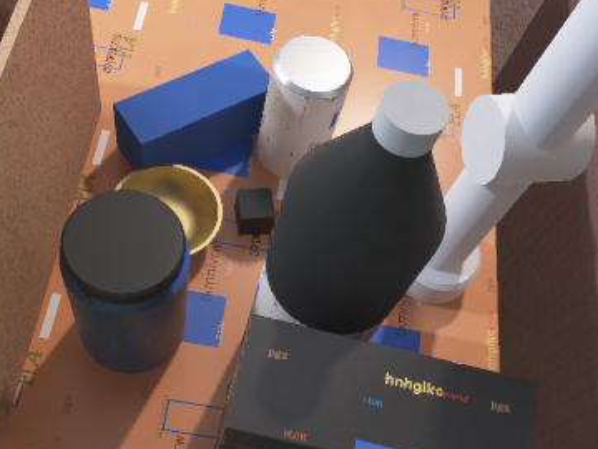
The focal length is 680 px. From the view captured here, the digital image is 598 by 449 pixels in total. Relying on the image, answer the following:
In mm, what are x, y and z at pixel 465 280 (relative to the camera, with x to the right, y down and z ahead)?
(143, 48, 586)

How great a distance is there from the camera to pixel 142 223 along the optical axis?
0.43m

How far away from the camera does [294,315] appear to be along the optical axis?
0.40 meters

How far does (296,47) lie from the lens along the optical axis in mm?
567

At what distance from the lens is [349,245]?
334 millimetres

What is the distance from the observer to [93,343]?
0.48 meters

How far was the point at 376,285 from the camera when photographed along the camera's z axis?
1.146 feet

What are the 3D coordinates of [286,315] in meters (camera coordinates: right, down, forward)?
(-0.008, 0.055, 0.412)

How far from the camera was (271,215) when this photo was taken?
1.937ft

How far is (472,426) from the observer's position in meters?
0.33
